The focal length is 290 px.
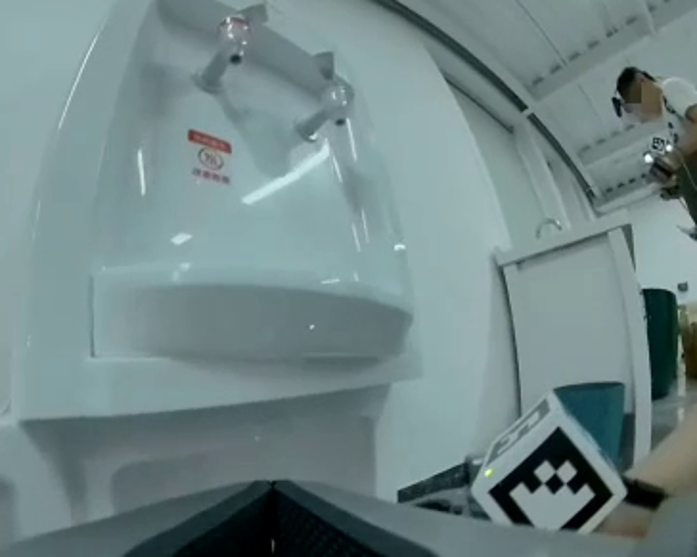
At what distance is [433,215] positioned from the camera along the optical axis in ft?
3.39

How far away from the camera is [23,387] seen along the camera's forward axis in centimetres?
5.3

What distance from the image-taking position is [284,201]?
0.771ft

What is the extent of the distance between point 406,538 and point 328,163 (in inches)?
12.32

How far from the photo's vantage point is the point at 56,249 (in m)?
0.08

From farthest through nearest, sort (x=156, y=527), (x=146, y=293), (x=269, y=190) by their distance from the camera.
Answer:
1. (x=269, y=190)
2. (x=146, y=293)
3. (x=156, y=527)

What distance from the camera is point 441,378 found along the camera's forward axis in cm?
77.9

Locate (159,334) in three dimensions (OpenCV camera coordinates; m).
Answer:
(-0.075, 0.021, 0.097)

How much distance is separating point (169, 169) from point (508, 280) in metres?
1.25

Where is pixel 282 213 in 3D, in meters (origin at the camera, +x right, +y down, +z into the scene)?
(-0.051, -0.054, 0.229)

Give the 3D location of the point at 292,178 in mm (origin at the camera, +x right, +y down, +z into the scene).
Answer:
(-47, -90, 253)

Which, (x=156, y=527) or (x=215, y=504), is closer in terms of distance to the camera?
(x=156, y=527)

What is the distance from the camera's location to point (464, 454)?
0.75 metres

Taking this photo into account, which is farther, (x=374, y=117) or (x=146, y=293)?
(x=374, y=117)

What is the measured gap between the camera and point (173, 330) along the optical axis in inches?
3.94

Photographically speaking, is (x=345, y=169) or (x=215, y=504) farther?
(x=345, y=169)

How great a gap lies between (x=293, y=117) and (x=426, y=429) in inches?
28.35

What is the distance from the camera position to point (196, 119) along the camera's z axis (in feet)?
0.62

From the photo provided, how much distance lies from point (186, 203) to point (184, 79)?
0.12 metres

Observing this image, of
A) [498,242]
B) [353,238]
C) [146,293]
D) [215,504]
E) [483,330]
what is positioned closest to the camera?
[215,504]

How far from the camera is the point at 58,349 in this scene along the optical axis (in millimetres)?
67

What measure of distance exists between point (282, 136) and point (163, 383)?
24.7 centimetres

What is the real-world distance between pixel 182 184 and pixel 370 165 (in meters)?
0.23
